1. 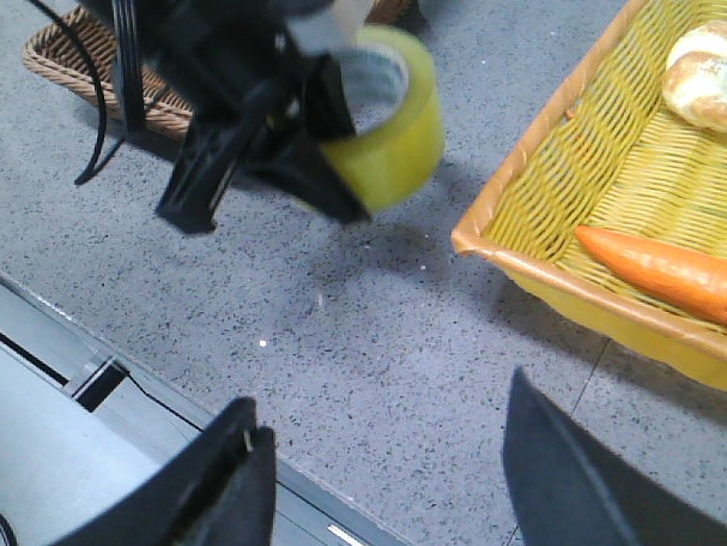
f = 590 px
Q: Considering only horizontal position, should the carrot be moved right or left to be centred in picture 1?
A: left
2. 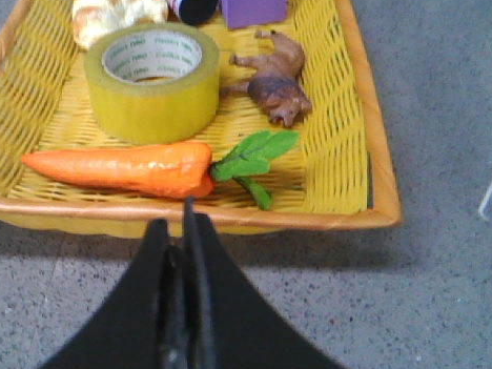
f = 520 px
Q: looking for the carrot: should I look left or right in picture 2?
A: left
